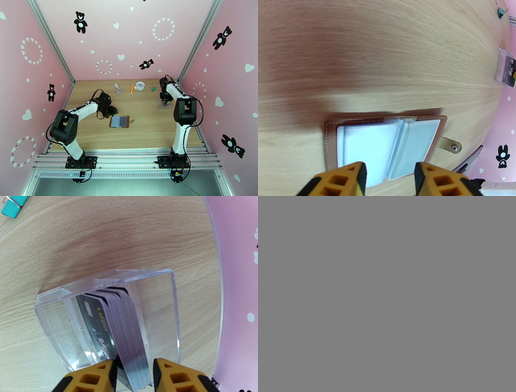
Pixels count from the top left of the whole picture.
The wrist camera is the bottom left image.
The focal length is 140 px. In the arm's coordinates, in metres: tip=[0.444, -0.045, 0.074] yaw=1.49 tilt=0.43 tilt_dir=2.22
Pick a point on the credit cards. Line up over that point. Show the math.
Credit cards: at (97, 325)
Going straight down, the gripper lands at: (136, 364)
Offset right in the picture ≈ -0.023 m
Offset up in the picture ≈ 0.027 m
Picture right, in the arm's axes = (cos(yaw), sin(yaw)) = (cos(1.49), sin(1.49)) = (0.081, 0.997)
Picture up, in the arm's axes = (-sin(yaw), cos(yaw)) = (-0.997, 0.081)
Move = offset right × picture right + offset up × picture up = -0.023 × (0.081, 0.997) + 0.027 × (-0.997, 0.081) = (-0.029, -0.021) m
Goal = tip + move = (0.444, -0.045) + (-0.029, -0.021) = (0.415, -0.066) m
Distance to move = √((-0.029)² + (-0.021)²) = 0.036 m
Lined up before the move (within 0.02 m)? 0.036 ≥ 0.02, so no
